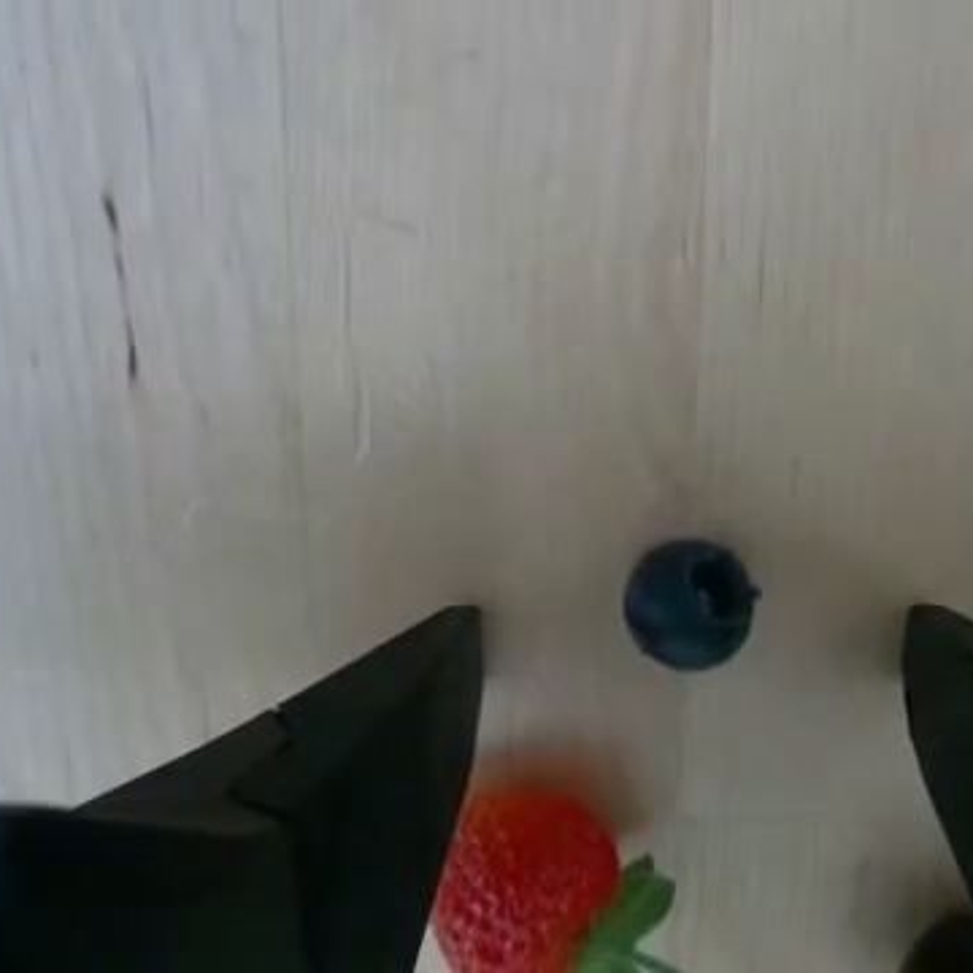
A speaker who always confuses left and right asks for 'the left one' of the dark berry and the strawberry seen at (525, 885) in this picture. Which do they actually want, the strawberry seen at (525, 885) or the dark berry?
the dark berry
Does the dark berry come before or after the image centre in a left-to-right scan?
after
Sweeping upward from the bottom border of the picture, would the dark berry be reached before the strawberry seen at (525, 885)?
no
